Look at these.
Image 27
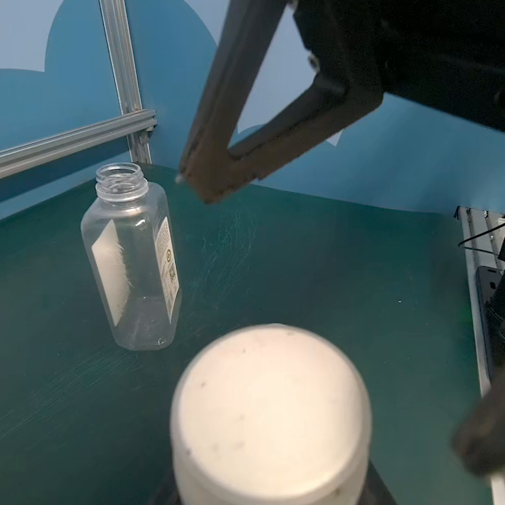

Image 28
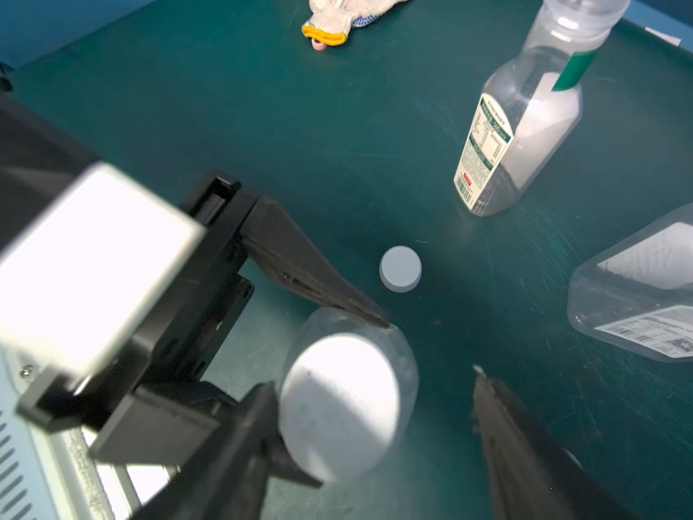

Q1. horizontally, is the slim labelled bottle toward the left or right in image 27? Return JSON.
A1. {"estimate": "left"}

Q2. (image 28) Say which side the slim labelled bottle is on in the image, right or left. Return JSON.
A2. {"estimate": "right"}

